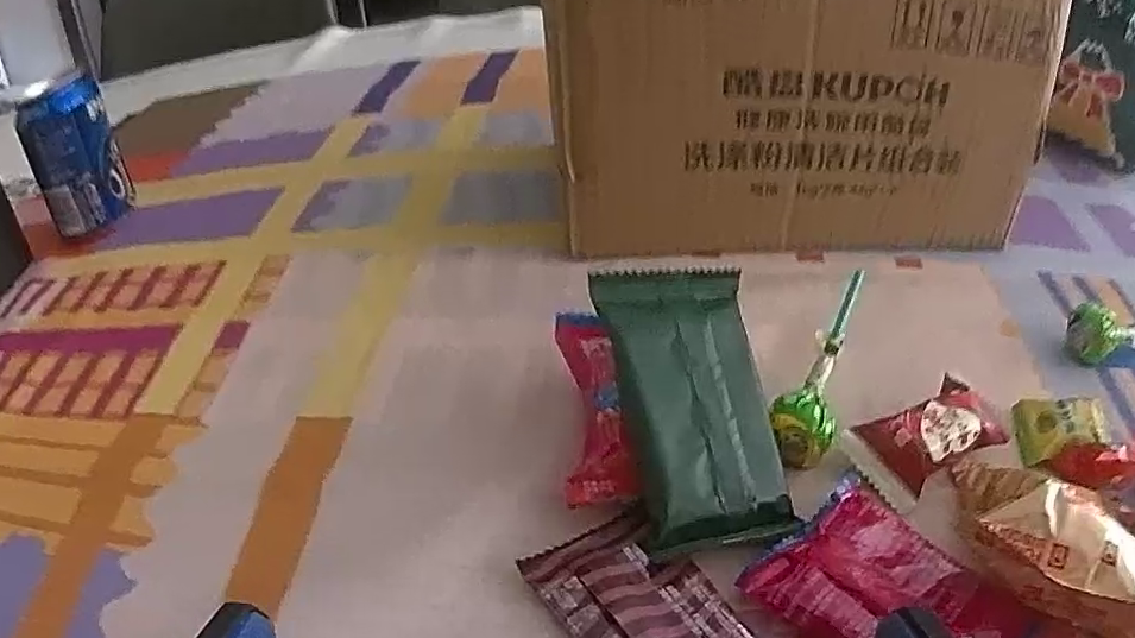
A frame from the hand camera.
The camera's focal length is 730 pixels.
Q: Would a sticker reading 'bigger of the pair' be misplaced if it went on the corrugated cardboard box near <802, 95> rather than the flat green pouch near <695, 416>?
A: No
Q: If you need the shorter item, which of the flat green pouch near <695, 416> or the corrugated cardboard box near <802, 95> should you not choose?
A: The corrugated cardboard box
